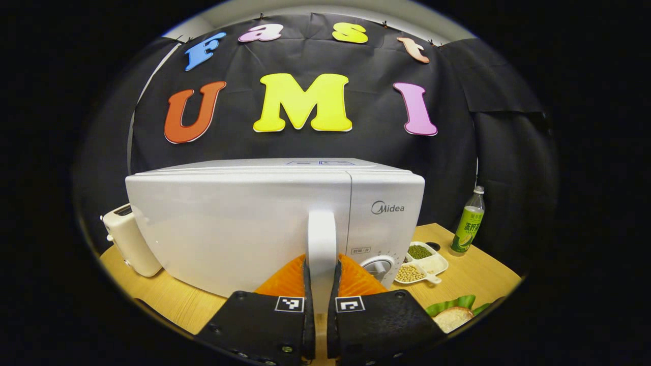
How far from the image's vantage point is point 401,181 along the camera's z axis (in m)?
0.134

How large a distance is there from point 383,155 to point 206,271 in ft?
2.007

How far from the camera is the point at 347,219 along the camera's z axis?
0.136 metres

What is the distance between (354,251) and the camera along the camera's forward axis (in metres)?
0.143

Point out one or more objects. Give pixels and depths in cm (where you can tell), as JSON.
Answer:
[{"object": "door handle", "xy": [321, 239], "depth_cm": 11.2}, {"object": "table", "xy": [168, 300]}]

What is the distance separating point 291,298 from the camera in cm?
6.8

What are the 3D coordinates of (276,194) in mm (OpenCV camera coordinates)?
(-38, 8, 127)

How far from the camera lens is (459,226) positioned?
288mm

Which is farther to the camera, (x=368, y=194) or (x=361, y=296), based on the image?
(x=368, y=194)

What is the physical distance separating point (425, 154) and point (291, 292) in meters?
0.708

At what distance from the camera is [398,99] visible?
20.82 inches

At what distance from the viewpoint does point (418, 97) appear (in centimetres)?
52.8

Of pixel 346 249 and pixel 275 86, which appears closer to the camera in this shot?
pixel 346 249

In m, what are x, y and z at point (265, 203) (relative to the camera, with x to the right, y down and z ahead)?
(-0.048, 0.017, 0.128)

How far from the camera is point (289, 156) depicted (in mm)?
531

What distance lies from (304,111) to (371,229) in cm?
51.1

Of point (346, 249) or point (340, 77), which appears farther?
point (340, 77)

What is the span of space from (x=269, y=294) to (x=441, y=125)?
853 millimetres
